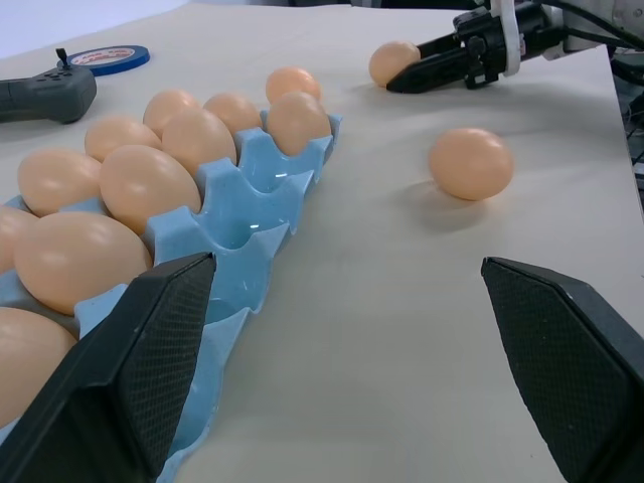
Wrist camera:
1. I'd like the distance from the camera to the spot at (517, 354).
About 8.6 centimeters.
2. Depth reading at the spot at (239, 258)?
17.3 centimeters or so.
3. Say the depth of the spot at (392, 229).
The depth is 22.7 centimeters.
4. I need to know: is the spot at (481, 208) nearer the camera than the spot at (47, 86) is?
Yes
